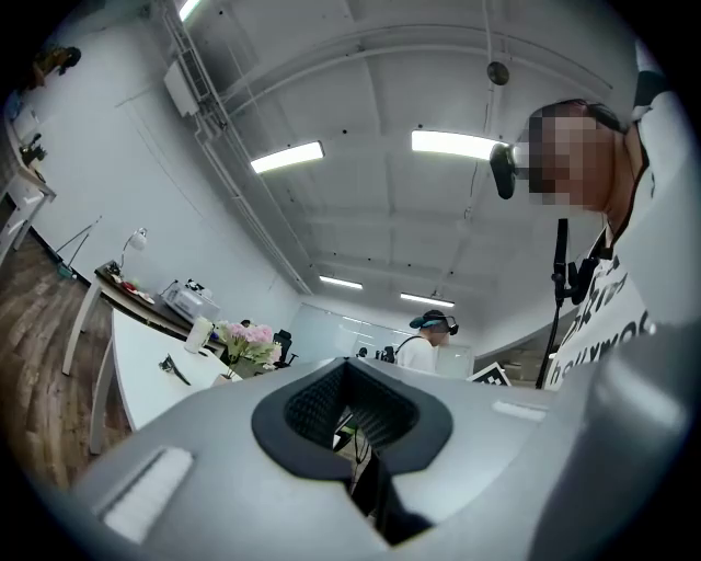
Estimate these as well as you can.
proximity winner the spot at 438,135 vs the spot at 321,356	the spot at 438,135
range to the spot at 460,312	4.43 m
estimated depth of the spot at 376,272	4.46 m
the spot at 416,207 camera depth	2.80 m
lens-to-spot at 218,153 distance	2.22 m
